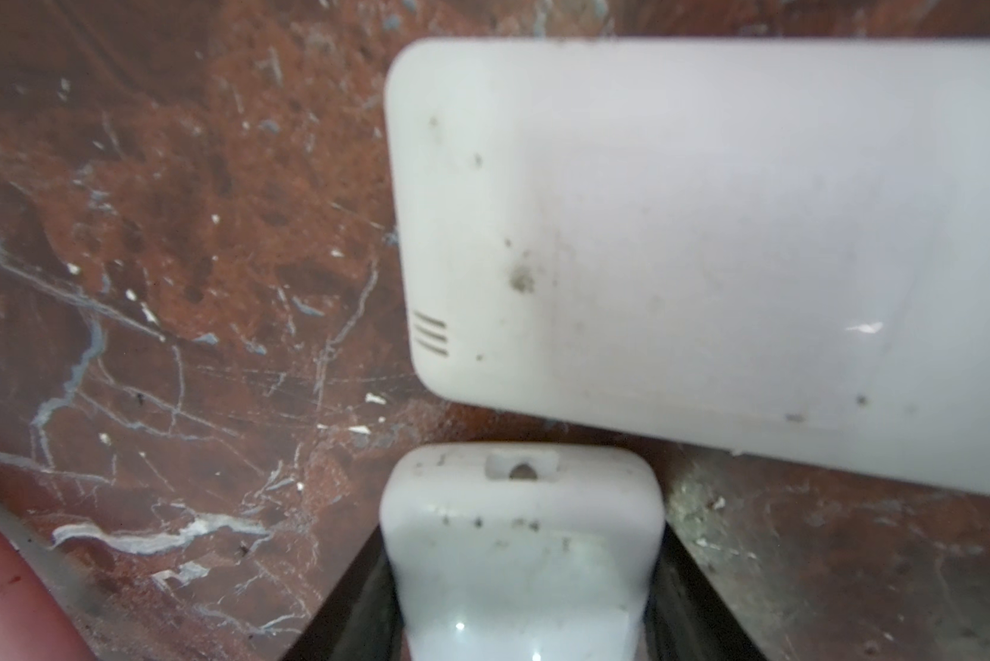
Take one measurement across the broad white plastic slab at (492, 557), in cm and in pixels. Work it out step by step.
True size ≈ 5.2 cm
Edge pixels: (388, 557), (656, 557)
Size in the image = 656 − 388 = 268 px
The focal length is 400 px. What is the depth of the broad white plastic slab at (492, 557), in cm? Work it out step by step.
Distance from the camera = focal length × true size / size in the image = 400 × 5.2 / 268 = 7.8 cm
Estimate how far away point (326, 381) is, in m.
0.097
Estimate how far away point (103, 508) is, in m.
0.143
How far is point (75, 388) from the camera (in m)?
0.118
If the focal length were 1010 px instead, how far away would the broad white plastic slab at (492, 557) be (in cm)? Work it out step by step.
Distance from the camera = focal length × true size / size in the image = 1010 × 5.2 / 268 = 19.6 cm
